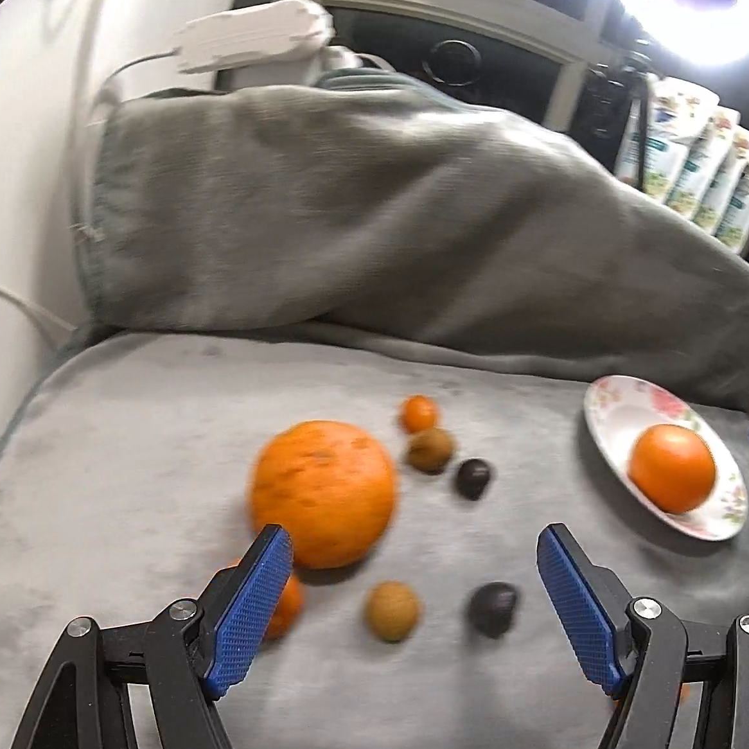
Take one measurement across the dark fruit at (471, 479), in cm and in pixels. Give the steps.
Real span ≈ 2.6 cm
Endpoints: (462, 497), (482, 458)
Span in the image = √((482 - 462)² + (497 - 458)²) = 44 px
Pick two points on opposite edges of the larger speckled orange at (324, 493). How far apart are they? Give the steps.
Real span ≈ 6.9 cm
Endpoints: (266, 444), (379, 539)
Span in the image = √((379 - 266)² + (539 - 444)²) = 148 px
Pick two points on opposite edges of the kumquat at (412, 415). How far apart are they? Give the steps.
Real span ≈ 2.7 cm
Endpoints: (398, 421), (436, 406)
Span in the image = √((436 - 398)² + (421 - 406)²) = 41 px
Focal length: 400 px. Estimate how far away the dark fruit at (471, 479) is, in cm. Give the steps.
Distance from the camera = focal length · real span / span in the image = 400 · 2.6 / 44 = 23.6 cm
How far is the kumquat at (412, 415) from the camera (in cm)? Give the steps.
Distance from the camera = focal length · real span / span in the image = 400 · 2.7 / 41 = 26.3 cm
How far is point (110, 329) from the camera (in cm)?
24.2
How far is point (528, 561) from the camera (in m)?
0.21
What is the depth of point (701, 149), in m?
0.35
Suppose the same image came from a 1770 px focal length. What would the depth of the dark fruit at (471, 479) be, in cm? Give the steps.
Distance from the camera = focal length · real span / span in the image = 1770 · 2.6 / 44 = 104.6 cm
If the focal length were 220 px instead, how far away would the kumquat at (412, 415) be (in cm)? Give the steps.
Distance from the camera = focal length · real span / span in the image = 220 · 2.7 / 41 = 14.5 cm
